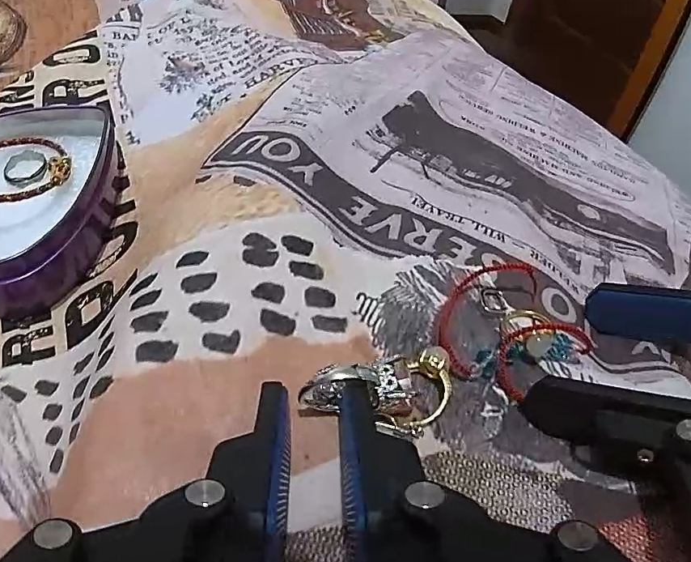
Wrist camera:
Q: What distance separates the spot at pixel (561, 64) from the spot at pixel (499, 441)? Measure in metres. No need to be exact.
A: Approx. 2.10 metres.
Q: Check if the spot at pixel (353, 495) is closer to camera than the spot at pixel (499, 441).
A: Yes.
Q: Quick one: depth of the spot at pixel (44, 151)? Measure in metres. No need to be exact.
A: Approx. 0.19 metres.
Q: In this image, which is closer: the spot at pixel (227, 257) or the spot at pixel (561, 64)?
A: The spot at pixel (227, 257).
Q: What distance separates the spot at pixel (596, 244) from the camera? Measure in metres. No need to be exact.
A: Approx. 0.21 metres.
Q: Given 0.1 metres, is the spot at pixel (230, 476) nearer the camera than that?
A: Yes.
